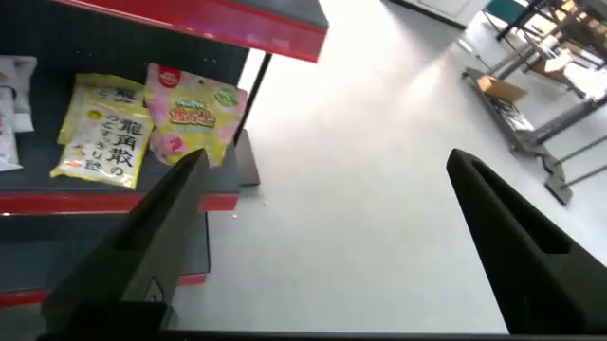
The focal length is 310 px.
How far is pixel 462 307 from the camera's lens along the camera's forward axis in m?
1.455

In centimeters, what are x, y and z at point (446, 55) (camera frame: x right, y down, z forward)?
(139.7, -114.5, 303.2)

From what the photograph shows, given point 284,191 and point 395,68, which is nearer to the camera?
point 284,191

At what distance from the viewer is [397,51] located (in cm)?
260.8

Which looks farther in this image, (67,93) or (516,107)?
(516,107)

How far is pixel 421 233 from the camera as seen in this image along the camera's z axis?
1589 mm

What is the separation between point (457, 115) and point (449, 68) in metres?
0.673

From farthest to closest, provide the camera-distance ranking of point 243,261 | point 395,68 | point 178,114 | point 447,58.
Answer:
point 447,58
point 395,68
point 243,261
point 178,114

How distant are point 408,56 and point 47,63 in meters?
2.571

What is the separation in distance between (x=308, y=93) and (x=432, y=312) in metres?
1.270

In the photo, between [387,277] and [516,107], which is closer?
[387,277]

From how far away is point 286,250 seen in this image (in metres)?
1.209

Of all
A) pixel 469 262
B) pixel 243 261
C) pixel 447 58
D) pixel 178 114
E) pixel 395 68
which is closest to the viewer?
pixel 178 114

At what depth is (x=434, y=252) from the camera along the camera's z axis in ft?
5.118

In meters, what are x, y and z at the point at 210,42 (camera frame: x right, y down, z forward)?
(-0.207, -0.287, 0.682)

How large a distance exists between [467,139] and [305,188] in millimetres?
1575

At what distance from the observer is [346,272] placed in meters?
1.273

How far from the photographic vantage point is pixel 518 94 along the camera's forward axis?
285.0 centimetres

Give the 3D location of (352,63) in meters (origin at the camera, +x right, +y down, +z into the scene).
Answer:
(0.340, -0.756, 2.169)

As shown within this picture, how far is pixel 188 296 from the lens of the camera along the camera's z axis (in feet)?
3.193

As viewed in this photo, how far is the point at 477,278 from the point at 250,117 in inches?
55.68

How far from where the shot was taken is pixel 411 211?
1.640 meters

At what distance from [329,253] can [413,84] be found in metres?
1.686
